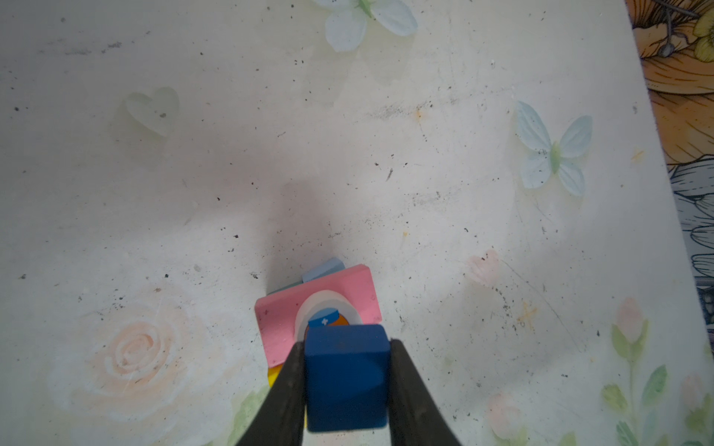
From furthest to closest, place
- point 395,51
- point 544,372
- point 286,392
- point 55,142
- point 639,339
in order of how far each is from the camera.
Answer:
point 639,339 → point 544,372 → point 395,51 → point 55,142 → point 286,392

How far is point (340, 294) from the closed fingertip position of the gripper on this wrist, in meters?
0.037

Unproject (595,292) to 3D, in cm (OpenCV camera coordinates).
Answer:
(26.4, 7.8, 26.8)

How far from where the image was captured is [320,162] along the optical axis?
0.205 metres

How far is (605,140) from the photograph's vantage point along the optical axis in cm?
28.1

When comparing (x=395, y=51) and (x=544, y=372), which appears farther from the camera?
(x=544, y=372)

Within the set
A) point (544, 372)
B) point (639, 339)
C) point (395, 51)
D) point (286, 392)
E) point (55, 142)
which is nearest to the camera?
point (286, 392)

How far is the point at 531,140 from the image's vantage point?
0.842ft

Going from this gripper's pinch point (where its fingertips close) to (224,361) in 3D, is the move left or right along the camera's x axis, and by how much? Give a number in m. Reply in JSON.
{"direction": "left", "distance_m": 0.089}

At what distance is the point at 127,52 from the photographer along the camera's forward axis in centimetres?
17.7

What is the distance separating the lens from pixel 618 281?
0.908 feet

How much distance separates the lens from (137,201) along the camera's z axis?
0.174 meters

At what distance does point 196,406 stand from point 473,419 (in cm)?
23.1

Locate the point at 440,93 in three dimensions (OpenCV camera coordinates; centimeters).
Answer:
(8.6, -10.5, 23.4)

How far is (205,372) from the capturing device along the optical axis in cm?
17.9

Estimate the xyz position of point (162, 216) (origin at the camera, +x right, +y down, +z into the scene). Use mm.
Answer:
(-131, 1, 177)

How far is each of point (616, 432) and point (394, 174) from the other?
0.351 m

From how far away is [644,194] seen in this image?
0.292 metres

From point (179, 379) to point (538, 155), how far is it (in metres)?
0.363

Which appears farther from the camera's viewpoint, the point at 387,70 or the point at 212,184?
the point at 387,70

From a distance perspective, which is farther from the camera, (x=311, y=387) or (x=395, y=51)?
(x=395, y=51)

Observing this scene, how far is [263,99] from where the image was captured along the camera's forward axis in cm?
19.6

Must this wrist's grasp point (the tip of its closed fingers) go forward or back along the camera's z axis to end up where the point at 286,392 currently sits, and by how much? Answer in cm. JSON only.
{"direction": "back", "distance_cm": 2.5}

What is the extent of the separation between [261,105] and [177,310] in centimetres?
15.3

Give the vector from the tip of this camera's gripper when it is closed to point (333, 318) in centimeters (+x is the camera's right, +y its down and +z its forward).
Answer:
(-0.6, -0.8, 1.8)

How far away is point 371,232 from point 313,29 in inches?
6.50

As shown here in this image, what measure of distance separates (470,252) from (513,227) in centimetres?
5.4
